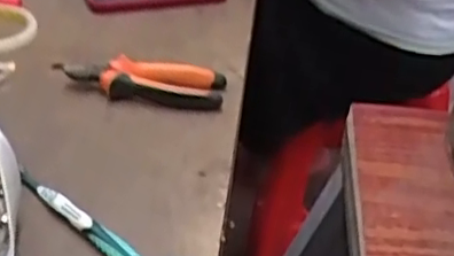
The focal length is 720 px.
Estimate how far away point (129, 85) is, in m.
0.689
